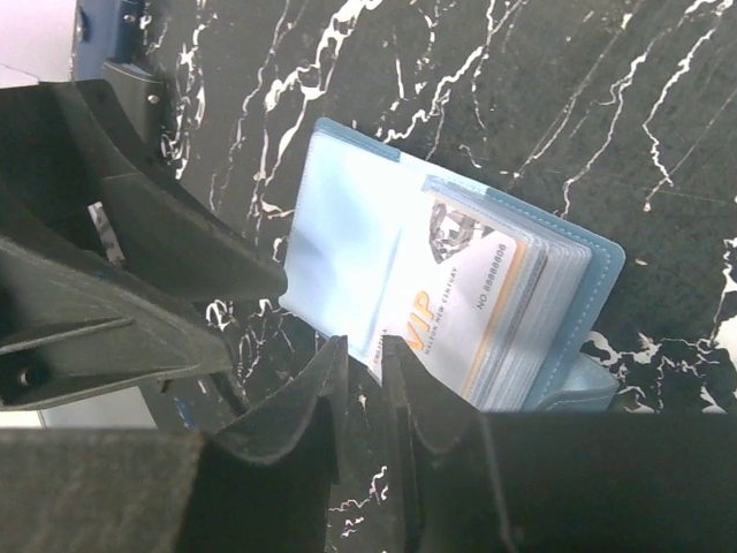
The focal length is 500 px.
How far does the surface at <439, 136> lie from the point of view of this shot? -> The camera's distance to the surface at <439, 136> comes out to 21.1 centimeters.
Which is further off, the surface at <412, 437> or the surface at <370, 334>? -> Ranking the surface at <412, 437> and the surface at <370, 334> by depth, the farther comes out as the surface at <370, 334>.
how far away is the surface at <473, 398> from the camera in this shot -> The scene depth at the surface at <473, 398> is 18.8 centimeters.
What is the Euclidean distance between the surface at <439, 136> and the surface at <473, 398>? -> In the real scene, the surface at <439, 136> and the surface at <473, 398> are separated by 10.8 centimeters, point to point.
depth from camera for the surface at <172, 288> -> Measured from the camera, the surface at <172, 288> is 22.4 centimeters away.
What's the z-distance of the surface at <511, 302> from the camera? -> The range from the camera to the surface at <511, 302> is 17.1 centimeters.
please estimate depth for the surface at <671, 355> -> The depth of the surface at <671, 355> is 15.8 centimeters.
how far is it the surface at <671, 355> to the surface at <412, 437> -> The segment joining the surface at <671, 355> and the surface at <412, 437> has a length of 12.3 centimeters.
